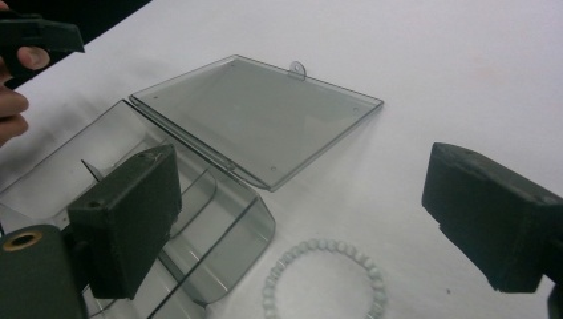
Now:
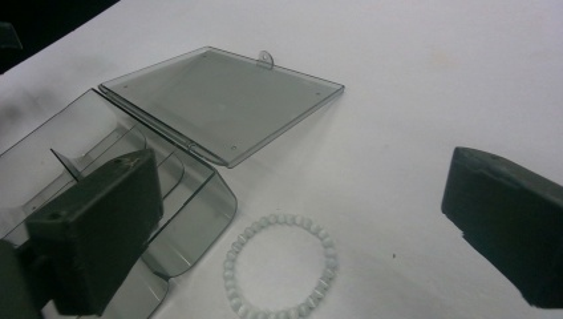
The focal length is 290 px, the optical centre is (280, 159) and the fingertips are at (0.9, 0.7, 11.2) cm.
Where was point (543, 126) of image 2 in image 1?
out of view
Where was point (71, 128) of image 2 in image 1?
[101, 139]
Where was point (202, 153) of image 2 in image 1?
[242, 175]
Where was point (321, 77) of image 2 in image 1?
[358, 91]
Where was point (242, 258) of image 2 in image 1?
[281, 285]
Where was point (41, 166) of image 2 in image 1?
[71, 176]
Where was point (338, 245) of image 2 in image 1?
[385, 276]
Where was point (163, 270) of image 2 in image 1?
[202, 297]
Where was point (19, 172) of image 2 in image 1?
[51, 182]
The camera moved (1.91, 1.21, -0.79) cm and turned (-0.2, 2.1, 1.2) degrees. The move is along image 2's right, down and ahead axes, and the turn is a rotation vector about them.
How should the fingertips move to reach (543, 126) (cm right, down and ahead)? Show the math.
Match in image 1: out of view, so can't triangulate
Depth by eye ≈ 17.3 cm
Right of the camera ≈ 15.9 cm
Down from the camera ≈ -2.0 cm
Offset = (right, down, depth) - fingertips = (15.9, -2.0, 17.3) - (0.9, 0.7, 11.2) = (15.0, -2.7, 6.1) cm
Would the fingertips close on that exact spot? no
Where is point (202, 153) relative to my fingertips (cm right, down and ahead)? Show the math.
Match in image 1: (242, 175)
Lens distortion: small
With the camera's turn undone = (242, 175) rotated by (0.2, -2.1, -1.2) degrees = (231, 175)
Disparity in x = 231 - 202 = 29 px
Pixels from centre = 231 - 280 = -49 px
Depth = (focal length * move right - pixels from centre * move ahead) / disparity = (290 * 1.91 - (-49) * (-0.79)) / 29 = (553.9 - 38.71) / 29 = 515.19 / 29 = 17.8 cm
Right of the camera = (x - centre x) * depth / focal length = (202 - 280) * 17.8 / 290 = -4.8 cm
Down from the camera = (y - centre y) * depth / focal length = (153 - 159) * 17.8 / 290 = -0.4 cm
Offset = (right, down, depth) - fingertips = (-4.8, -0.4, 17.8) - (0.9, 0.7, 11.2) = (-5.7, -1.1, 6.6) cm
Would the fingertips close on that exact spot? no
